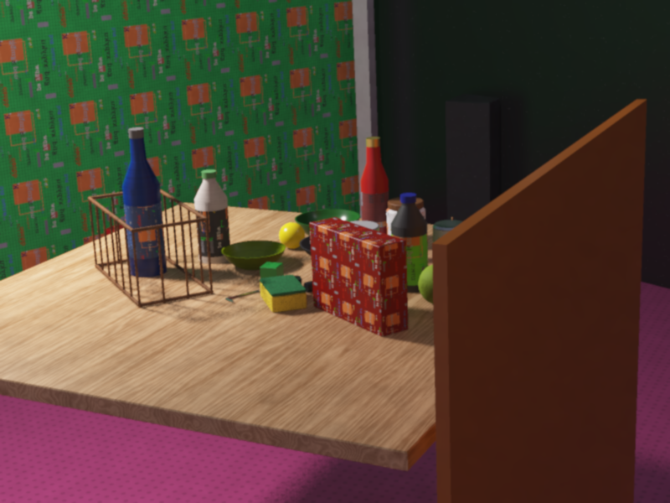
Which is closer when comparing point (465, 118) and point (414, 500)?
point (414, 500)

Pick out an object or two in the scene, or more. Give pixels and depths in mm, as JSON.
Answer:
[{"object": "ball", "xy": [291, 235], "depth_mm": 2572}, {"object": "block", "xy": [271, 270], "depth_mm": 2357}]

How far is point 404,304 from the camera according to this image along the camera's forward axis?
207.2 cm

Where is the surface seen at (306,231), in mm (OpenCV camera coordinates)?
(-62, -43, 2638)

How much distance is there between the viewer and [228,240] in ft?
8.288

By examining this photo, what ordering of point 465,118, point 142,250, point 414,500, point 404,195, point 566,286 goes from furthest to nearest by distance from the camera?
point 465,118 → point 414,500 → point 142,250 → point 404,195 → point 566,286

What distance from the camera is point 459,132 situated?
16.960 feet

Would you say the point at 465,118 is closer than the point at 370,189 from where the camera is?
No

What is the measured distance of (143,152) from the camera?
94.59 inches

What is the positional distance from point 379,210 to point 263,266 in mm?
341

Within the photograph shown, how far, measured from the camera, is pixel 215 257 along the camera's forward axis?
251.5cm

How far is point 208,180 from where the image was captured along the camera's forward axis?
2.489 metres

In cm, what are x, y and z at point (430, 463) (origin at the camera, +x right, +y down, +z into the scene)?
(26.9, 59.2, 334.7)

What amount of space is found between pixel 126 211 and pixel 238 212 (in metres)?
0.538

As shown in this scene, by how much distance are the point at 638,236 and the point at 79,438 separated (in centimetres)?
187.8

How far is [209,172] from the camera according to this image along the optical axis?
2.486 metres

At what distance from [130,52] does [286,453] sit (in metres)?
2.213

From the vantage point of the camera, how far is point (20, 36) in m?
4.666
